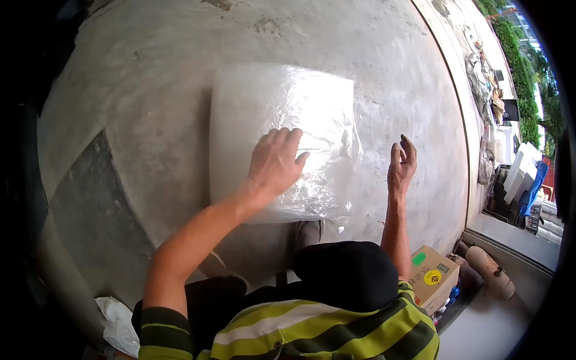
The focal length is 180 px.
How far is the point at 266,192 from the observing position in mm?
308

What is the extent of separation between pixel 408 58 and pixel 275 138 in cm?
83.6

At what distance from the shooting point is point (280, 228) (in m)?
0.60

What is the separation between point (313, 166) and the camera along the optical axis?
479mm

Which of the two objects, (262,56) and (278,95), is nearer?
(278,95)

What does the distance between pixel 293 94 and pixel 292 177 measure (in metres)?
0.24

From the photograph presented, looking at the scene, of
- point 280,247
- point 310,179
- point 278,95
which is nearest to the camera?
point 278,95

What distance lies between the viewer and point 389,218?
0.39 metres

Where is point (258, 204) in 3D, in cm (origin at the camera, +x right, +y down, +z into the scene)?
(-5.0, 4.6, 30.3)

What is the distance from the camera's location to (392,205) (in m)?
0.38

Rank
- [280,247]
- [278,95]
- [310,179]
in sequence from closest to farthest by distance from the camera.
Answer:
[278,95] < [310,179] < [280,247]

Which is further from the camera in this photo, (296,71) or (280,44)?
(280,44)

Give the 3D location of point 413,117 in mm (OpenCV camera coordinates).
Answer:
(571, -271, 668)

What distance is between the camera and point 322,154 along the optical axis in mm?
497

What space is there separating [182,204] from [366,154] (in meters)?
0.68

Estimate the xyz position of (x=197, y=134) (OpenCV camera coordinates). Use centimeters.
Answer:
(-28.5, -13.1, 51.2)

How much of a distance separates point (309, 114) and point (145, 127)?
0.56m

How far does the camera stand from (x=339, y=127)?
0.51 metres

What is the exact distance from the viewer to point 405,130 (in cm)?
66.7

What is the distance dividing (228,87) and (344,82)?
1.108 feet

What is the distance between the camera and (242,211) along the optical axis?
29.2 cm

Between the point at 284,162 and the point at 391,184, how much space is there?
260mm
